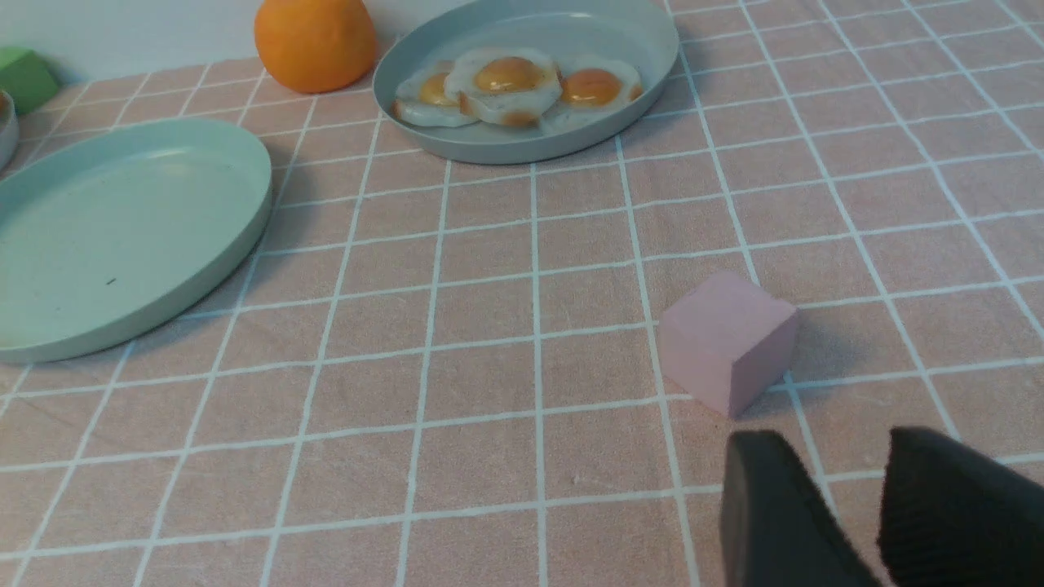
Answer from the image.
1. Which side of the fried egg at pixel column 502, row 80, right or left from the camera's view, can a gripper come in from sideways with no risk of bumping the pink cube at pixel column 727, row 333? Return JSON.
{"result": "left"}
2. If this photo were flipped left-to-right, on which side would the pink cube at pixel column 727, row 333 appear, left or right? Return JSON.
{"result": "left"}
